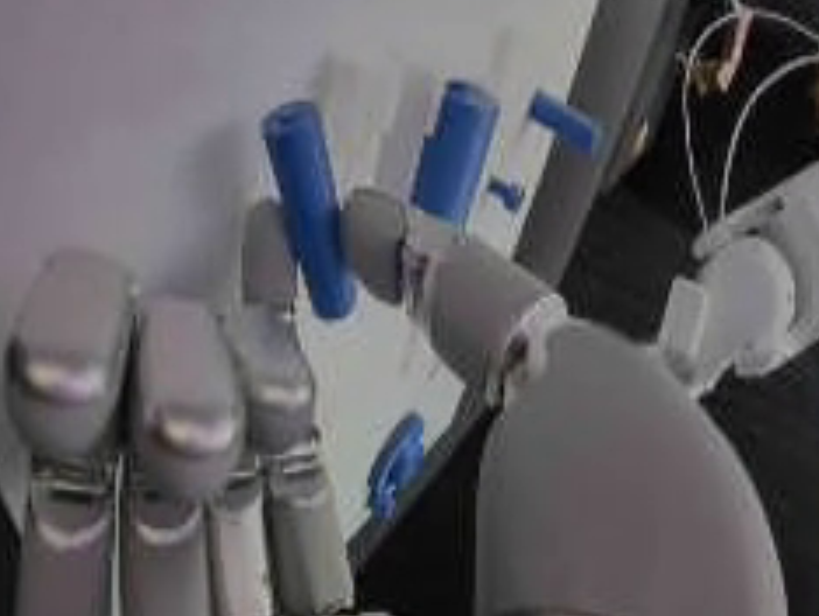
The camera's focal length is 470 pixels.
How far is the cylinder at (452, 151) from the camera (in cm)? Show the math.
True span ≈ 2.4 cm
Edges: (423, 144), (488, 160)
Span in the image = √((488 - 423)² + (160 - 144)²) = 67 px
Distance from the camera = focal length × true span / span in the image = 470 × 2.4 / 67 = 16.8 cm
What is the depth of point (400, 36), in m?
0.147
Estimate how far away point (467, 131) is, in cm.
15.3
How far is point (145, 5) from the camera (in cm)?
8.3
